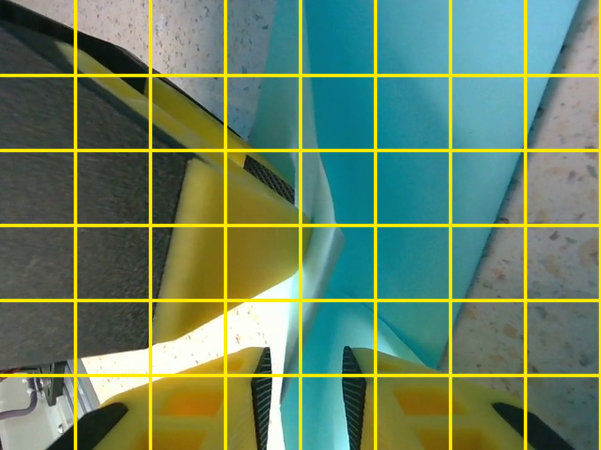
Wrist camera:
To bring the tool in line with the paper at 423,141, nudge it right.
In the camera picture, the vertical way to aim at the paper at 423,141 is up.
